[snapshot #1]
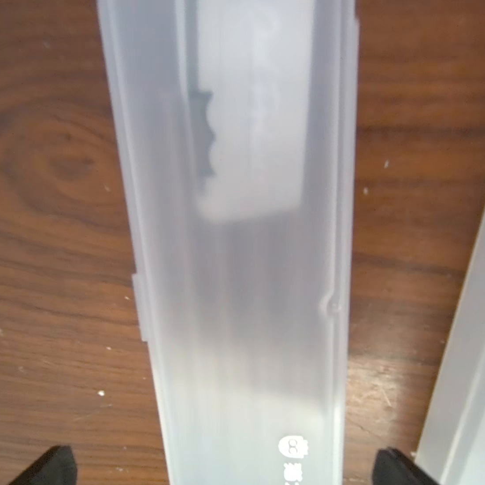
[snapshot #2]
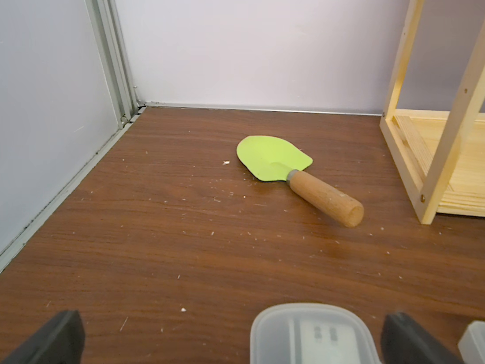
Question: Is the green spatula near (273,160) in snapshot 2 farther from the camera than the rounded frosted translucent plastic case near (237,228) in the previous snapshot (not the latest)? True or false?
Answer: true

